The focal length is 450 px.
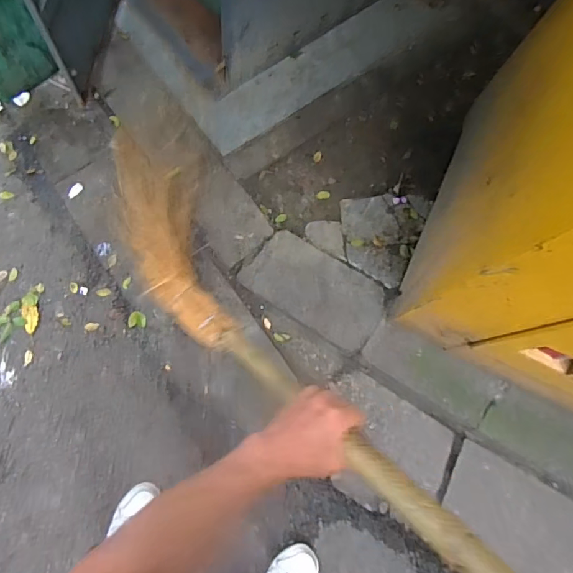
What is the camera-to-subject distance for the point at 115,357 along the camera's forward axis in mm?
1237

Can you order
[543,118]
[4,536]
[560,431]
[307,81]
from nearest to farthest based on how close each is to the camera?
[543,118]
[4,536]
[560,431]
[307,81]

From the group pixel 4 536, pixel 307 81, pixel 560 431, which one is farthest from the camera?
pixel 307 81

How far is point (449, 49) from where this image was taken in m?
1.55

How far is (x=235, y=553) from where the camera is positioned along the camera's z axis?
117.5cm

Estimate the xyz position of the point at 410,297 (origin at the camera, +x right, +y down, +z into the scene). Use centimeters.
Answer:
(28.4, 1.6, 116.0)

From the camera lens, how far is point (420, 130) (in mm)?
1468

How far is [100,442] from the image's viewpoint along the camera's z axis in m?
1.18

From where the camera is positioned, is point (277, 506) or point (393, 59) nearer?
point (277, 506)

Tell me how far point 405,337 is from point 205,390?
560 mm

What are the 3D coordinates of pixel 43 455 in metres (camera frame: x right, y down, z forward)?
(-0.634, 0.432, 1.149)

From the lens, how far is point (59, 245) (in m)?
1.29

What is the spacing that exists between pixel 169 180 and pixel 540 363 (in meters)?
1.03

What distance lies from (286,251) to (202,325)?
1.768 ft

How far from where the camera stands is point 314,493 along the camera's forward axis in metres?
1.25

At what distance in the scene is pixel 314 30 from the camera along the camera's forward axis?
1419mm

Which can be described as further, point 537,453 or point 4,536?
point 537,453

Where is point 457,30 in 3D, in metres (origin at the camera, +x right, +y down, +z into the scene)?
(0.580, -0.893, 1.560)

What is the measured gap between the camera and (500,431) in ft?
4.32

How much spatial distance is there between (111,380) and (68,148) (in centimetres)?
77.5

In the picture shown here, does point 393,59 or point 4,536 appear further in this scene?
point 393,59

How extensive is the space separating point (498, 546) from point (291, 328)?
0.72 metres

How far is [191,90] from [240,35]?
25.1cm
